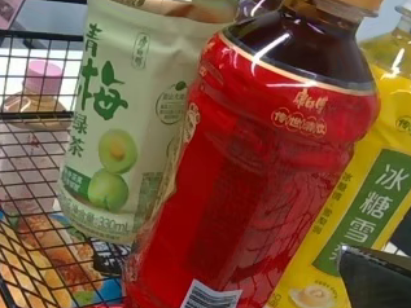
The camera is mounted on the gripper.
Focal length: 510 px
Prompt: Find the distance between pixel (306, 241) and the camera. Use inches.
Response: 8.4 in

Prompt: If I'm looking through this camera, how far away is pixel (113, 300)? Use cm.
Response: 30.3 cm

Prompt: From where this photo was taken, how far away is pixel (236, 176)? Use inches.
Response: 6.4 in

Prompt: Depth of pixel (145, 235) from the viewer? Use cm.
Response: 19.5 cm

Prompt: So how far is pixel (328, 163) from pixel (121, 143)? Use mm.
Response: 89 mm

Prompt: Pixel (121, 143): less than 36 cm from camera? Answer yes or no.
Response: Yes

